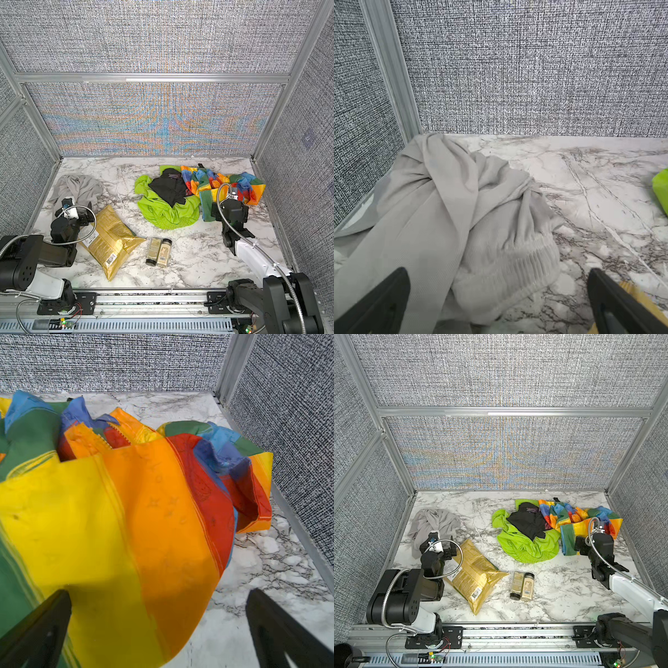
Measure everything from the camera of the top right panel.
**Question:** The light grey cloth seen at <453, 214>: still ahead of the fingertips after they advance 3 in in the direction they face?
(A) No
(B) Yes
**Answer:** A

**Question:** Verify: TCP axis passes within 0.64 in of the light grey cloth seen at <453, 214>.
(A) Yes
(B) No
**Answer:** B

